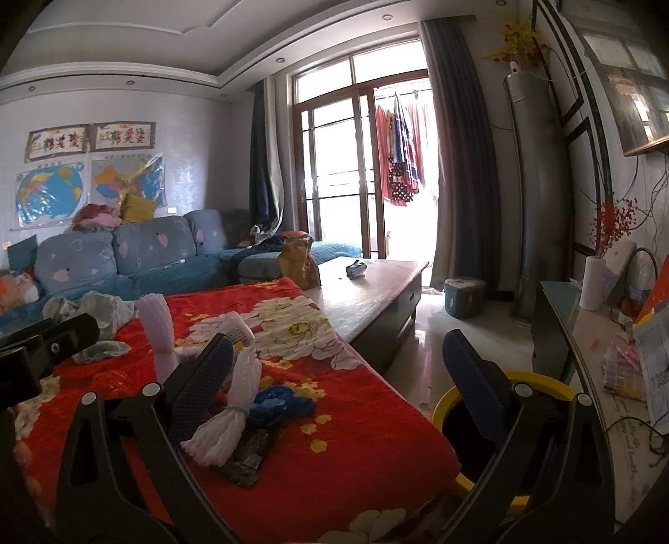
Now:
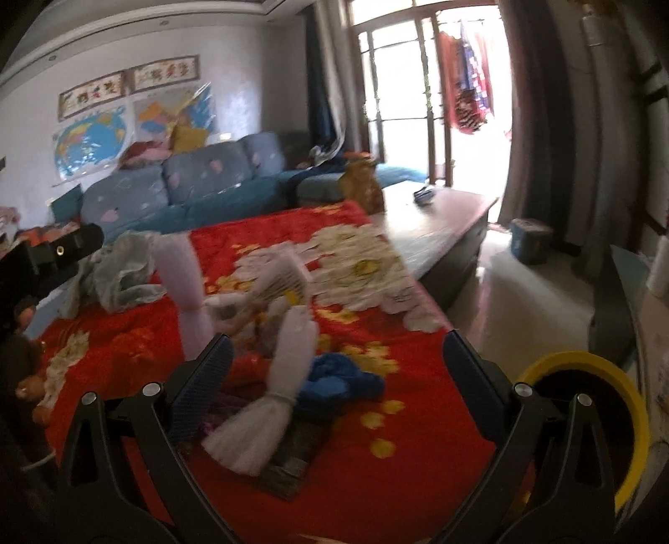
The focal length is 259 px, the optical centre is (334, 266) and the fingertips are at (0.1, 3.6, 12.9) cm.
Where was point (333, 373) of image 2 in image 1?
[275, 397]
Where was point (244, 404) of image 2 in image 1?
[211, 418]
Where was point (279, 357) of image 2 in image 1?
[234, 381]
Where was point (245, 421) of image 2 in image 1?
[212, 426]
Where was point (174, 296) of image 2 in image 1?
[152, 341]
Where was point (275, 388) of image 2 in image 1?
[233, 402]
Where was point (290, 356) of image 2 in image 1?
[243, 380]
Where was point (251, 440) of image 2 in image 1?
[217, 438]
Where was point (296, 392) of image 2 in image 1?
[248, 407]
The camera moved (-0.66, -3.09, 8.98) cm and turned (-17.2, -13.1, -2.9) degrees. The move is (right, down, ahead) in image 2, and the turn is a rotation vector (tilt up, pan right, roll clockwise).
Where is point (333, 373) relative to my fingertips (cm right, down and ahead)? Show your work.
Match in image 1: (275, 397)
Lens distortion: too large to triangulate
Depth by eye ~ 21.2 cm
Right of the camera ~ -0.1 cm
Down from the camera ~ 9.3 cm
Offset = (right, down, depth) - fingertips = (-0.1, 9.3, 21.2) - (0.1, 3.6, 12.9) = (-0.2, 5.7, 8.3) cm
Would the fingertips close on that exact spot? no
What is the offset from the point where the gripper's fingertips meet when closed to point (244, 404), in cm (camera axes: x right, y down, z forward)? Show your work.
Match in image 1: (211, 418)
Lens distortion: too large to triangulate
Depth by eye ~ 17.1 cm
Right of the camera ~ -7.0 cm
Down from the camera ~ 10.7 cm
Offset = (right, down, depth) - fingertips = (-7.0, 10.7, 17.1) - (0.1, 3.6, 12.9) = (-7.1, 7.1, 4.2) cm
Would the fingertips close on that exact spot? no
